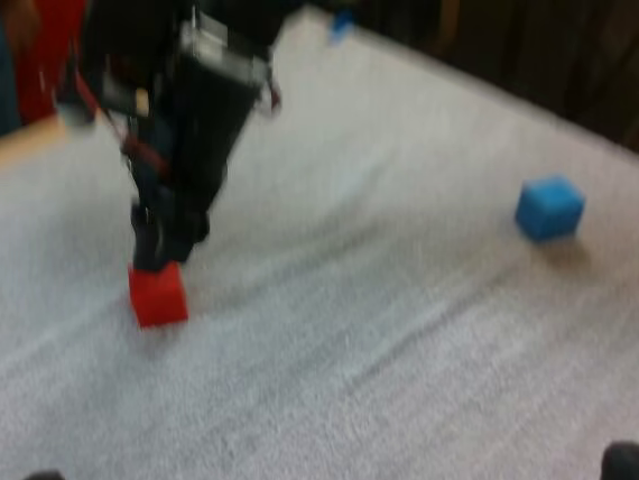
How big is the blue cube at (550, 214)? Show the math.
Physical size ~ 5.2 cm
Edges: (544, 179), (554, 237)
Size in pixels = sqrt((554 - 544)**2 + (237 - 179)**2) = 59 px
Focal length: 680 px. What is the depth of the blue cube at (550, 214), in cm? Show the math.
Depth = focal length * physical size / size in pixels = 680 * 5.2 / 59 = 59.9 cm
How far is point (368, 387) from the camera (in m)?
0.499
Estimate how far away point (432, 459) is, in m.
0.456
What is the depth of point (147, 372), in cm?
51.5
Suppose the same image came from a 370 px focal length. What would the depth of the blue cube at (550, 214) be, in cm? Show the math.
Depth = focal length * physical size / size in pixels = 370 * 5.2 / 59 = 32.6 cm
